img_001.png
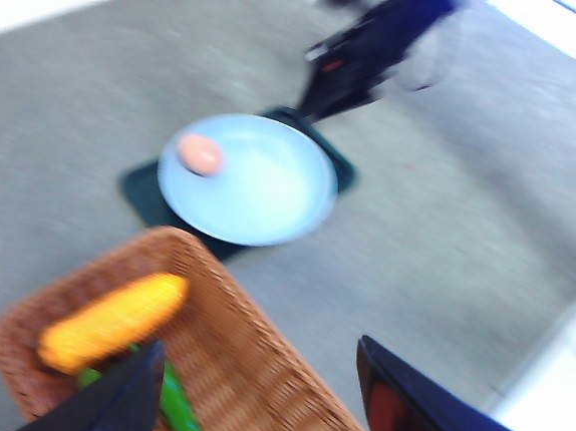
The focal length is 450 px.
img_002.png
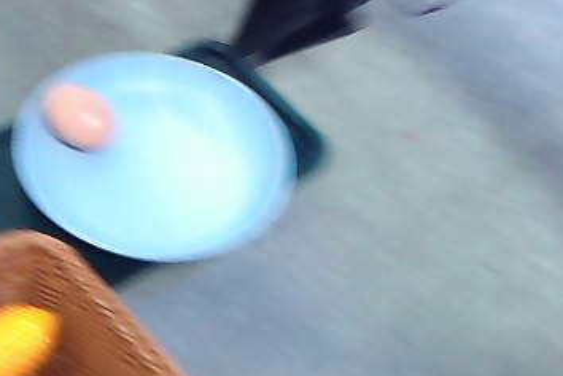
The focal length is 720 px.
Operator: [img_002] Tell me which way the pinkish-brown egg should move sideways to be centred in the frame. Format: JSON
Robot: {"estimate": "right"}
